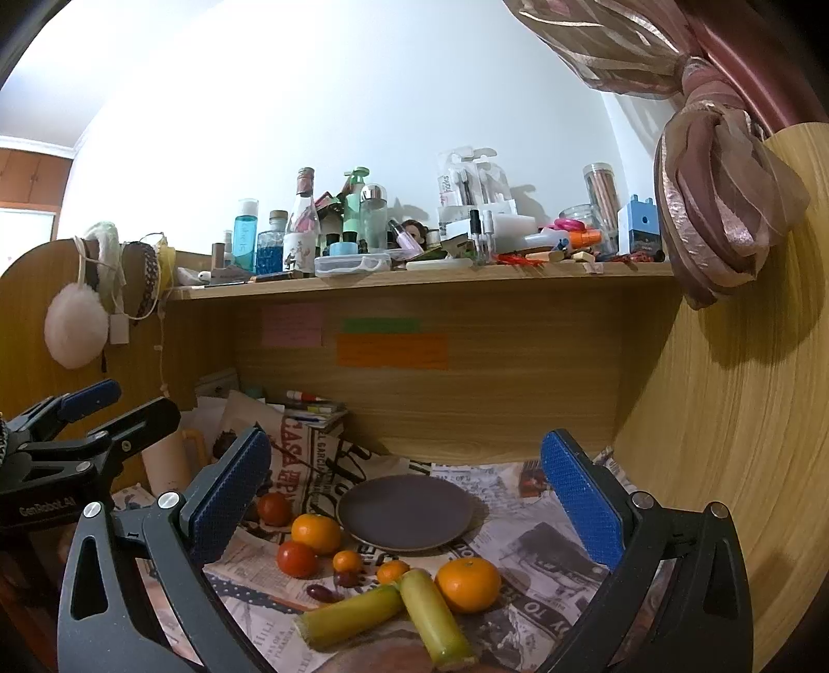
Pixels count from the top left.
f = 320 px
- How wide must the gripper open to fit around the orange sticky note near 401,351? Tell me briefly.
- 2.3in, roughly.
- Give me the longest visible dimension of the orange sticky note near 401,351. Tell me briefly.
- It measures roughly 7.9in.
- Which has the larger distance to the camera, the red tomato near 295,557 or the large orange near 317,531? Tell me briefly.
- My answer is the large orange.
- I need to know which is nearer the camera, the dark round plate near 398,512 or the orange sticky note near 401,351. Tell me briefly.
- Closer: the dark round plate
